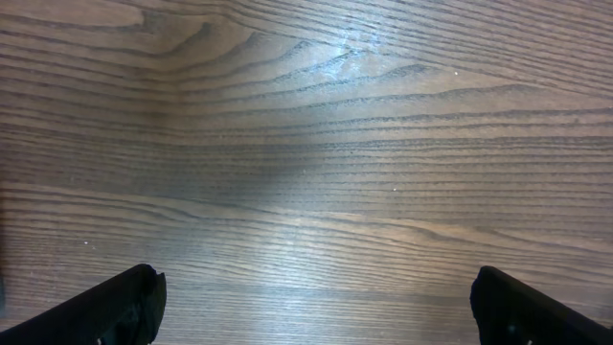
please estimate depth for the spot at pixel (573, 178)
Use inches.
10.4 in
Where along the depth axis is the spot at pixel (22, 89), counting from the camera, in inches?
7.6 in
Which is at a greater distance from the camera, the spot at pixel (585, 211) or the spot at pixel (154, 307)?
the spot at pixel (585, 211)
